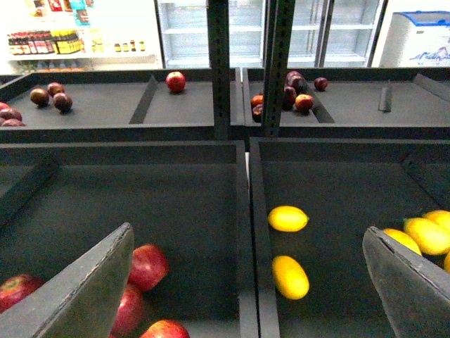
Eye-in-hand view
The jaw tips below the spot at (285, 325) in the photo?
no
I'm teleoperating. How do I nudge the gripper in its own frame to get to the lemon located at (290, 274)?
right 4.1 in, then down 13.1 in, then forward 10.3 in
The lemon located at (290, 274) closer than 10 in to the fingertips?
no
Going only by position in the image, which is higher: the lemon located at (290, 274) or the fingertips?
the fingertips
